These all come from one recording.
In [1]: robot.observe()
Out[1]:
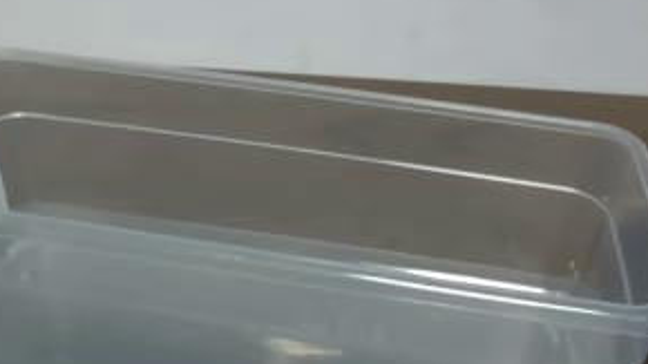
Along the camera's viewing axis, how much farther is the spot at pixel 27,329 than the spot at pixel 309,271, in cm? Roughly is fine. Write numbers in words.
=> Five centimetres.
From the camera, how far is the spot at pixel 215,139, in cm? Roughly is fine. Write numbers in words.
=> Thirty-six centimetres.
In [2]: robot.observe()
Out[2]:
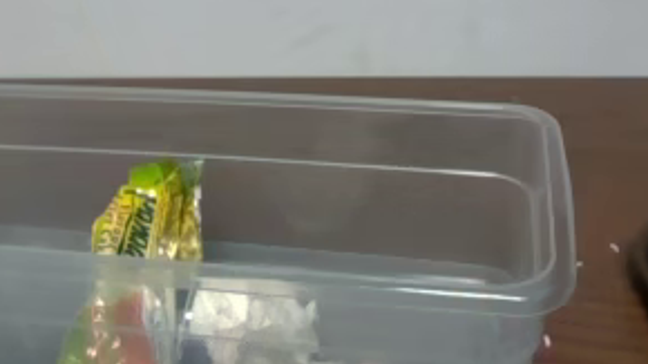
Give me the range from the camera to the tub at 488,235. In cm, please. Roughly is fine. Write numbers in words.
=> Thirty-five centimetres.
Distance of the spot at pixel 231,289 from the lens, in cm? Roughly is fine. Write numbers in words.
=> Twenty-three centimetres.
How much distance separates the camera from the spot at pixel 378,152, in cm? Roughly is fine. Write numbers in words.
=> Thirty-four centimetres.
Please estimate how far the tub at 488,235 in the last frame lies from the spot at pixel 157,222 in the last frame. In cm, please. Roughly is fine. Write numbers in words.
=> Sixteen centimetres.
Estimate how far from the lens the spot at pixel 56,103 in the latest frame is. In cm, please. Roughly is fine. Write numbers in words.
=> Thirty-seven centimetres.
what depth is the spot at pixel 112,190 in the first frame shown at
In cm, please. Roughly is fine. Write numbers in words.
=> Thirty-nine centimetres.
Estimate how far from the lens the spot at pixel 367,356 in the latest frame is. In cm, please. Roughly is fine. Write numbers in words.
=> Twenty-four centimetres.
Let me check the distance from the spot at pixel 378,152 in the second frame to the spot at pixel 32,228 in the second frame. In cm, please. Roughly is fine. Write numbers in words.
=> Twenty centimetres.
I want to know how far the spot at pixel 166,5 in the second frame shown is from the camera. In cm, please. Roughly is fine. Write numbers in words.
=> Fifty-nine centimetres.
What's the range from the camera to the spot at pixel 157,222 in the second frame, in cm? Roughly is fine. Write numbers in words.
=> Thirty-four centimetres.
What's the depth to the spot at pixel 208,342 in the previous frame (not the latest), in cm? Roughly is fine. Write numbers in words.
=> Twenty-six centimetres.
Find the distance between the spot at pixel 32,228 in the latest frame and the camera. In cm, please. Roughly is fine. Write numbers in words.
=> Forty-one centimetres.
